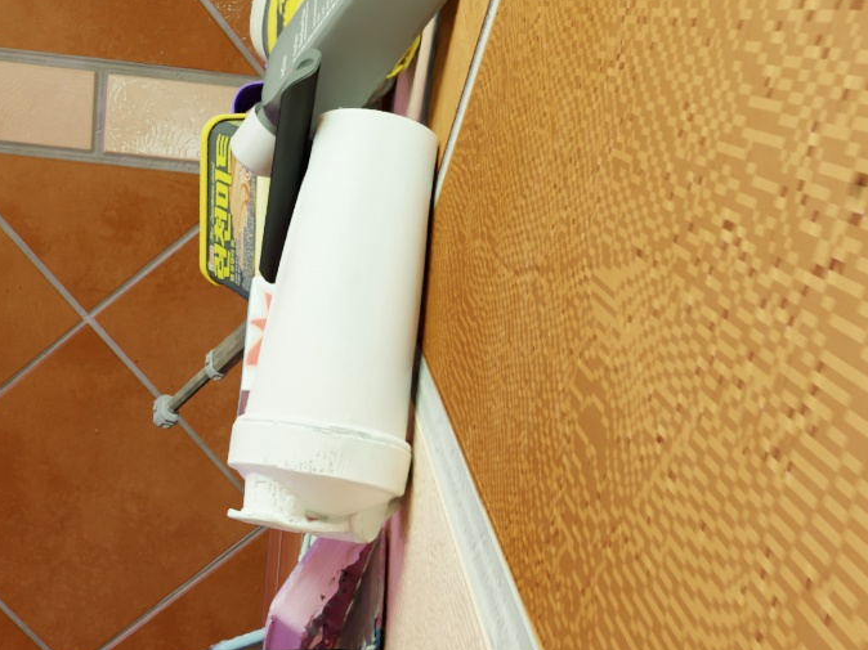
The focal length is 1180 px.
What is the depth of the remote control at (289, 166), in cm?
65.7
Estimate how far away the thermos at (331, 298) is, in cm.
62.7
